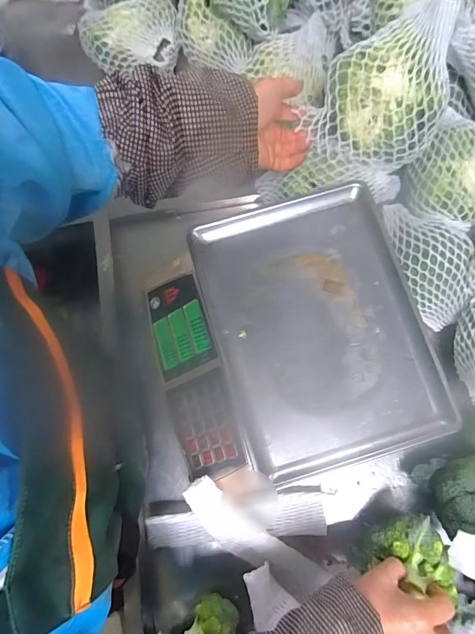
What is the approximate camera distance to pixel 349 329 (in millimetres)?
439

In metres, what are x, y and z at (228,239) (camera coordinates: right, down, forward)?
(-0.007, -0.092, 0.492)

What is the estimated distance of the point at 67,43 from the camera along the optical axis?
2.588 ft

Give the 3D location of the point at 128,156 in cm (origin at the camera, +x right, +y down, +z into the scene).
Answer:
(-9.8, -14.4, 38.2)

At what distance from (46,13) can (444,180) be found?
2.444 ft

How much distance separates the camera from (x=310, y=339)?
0.440 meters

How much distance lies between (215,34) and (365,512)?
0.725 m

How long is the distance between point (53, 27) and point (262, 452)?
839 mm

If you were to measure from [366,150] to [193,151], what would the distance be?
223 millimetres

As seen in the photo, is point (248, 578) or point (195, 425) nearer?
point (248, 578)

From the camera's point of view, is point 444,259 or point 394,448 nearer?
point 394,448

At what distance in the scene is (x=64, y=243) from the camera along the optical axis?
2.136ft

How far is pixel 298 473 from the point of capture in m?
0.380

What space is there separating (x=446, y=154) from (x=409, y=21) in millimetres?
151

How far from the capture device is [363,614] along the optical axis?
0.284 meters

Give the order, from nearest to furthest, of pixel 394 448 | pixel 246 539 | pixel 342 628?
pixel 342 628 < pixel 394 448 < pixel 246 539

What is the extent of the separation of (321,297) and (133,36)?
0.476 meters

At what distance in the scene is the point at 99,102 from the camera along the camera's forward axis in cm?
37.3

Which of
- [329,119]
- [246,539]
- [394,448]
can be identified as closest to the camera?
[394,448]

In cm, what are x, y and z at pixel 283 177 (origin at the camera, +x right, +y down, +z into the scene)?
(7.0, -18.9, 54.7)

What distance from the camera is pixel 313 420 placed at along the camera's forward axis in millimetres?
409

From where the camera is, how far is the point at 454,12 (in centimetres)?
40.5

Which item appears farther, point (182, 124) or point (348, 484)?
point (348, 484)
